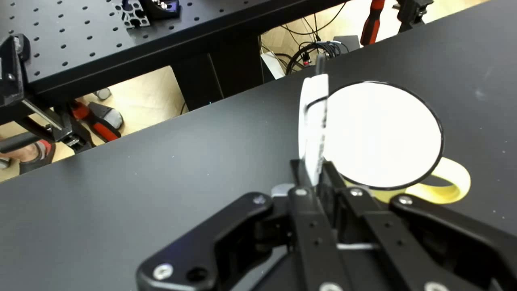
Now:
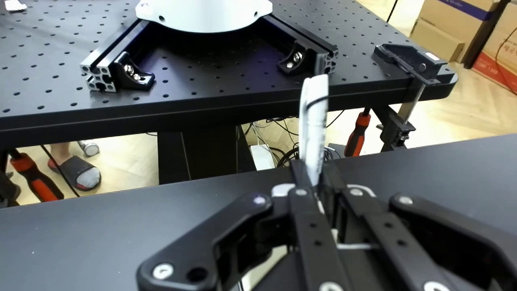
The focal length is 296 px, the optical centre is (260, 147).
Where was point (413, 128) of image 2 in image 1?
[431, 1]
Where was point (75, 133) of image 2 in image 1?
[125, 73]
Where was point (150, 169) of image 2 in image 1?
[166, 100]
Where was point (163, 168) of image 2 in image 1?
[187, 94]
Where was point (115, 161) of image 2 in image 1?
[130, 99]
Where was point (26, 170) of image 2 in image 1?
[86, 117]
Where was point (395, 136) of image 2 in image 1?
[412, 13]
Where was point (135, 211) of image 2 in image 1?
[200, 128]
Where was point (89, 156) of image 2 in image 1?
[103, 99]
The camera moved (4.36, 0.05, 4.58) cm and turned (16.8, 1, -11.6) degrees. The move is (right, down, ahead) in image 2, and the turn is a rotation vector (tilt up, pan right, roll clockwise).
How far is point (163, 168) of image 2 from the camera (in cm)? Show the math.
Match in image 1: (187, 94)
Lens distortion: small
Corrected for the turn = (187, 94) rotated by (-16.8, -1, 11.6) degrees = (186, 167)
Disparity in x = 186 - 163 = 23 px
Pixels from centre = 186 - 260 = -74 px
Depth = (focal length · move right - pixels from centre · move ahead) / disparity = (296 · 4.36 - (-74) · 4.58) / 23 = (1290.56 - (-338.92)) / 23 = 1629.48 / 23 = 70.8 cm
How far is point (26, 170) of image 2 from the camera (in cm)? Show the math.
Match in image 1: (86, 117)
Lens distortion: small
Corrected for the turn = (86, 117) rotated by (-16.8, -1, 11.6) degrees = (81, 169)
Disparity in x = 81 - 26 = 55 px
Pixels from centre = 81 - 260 = -179 px
Depth = (focal length · move right - pixels from centre · move ahead) / disparity = (296 · 4.36 - (-179) · 4.58) / 55 = (1290.56 - (-819.82)) / 55 = 2110.38 / 55 = 38.4 cm
